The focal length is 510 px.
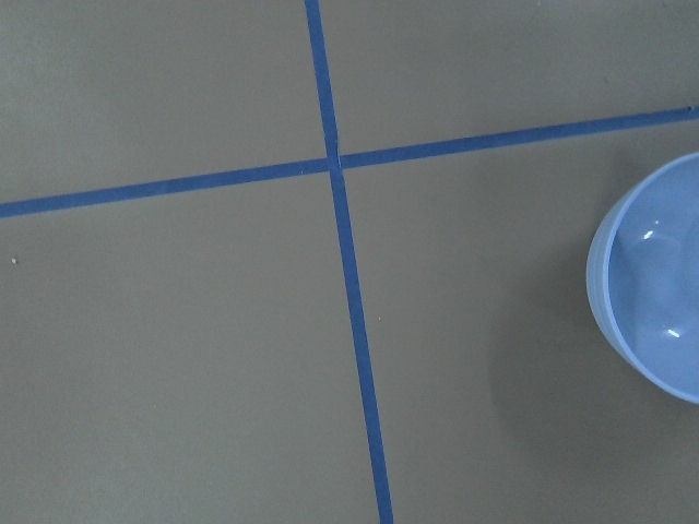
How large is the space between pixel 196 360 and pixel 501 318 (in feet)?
0.733

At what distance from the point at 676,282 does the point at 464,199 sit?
164mm

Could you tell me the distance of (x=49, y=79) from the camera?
36.2 centimetres

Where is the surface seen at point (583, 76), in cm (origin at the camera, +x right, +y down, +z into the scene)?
(17.3, -13.8, 37.3)

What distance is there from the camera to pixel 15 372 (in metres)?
0.361

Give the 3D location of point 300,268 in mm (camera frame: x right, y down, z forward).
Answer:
(-35, 3, 366)

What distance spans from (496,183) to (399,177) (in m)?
0.071

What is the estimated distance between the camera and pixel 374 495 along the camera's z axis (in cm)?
36.6

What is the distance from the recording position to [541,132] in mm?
372

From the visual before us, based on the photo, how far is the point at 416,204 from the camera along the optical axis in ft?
1.211

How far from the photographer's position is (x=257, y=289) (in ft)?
1.199

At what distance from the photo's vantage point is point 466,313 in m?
0.370

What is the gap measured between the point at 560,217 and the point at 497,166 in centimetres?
6.0

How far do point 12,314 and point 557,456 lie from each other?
1.334ft

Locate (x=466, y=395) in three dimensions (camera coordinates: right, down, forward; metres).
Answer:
(0.085, 0.096, 0.369)

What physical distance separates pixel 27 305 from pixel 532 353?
1.198 feet

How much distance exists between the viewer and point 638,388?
1.221ft

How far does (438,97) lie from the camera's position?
37.0 cm
